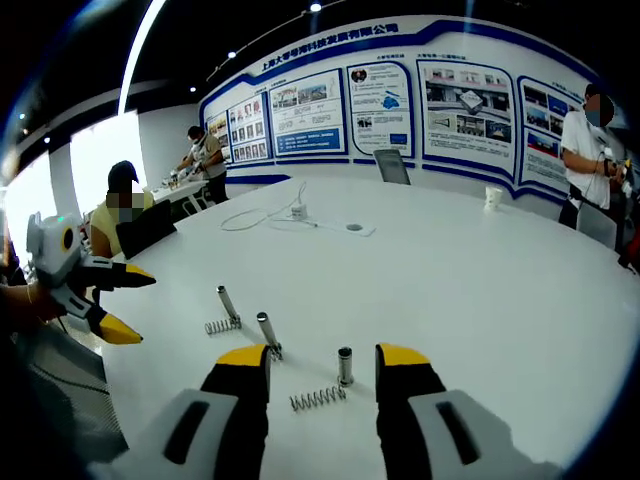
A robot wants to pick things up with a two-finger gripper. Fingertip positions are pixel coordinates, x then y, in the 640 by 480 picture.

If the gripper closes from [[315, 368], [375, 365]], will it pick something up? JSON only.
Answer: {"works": true}

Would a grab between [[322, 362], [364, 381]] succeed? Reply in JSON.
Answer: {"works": true}

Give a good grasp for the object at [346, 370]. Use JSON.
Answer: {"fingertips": [[332, 388], [353, 350]]}

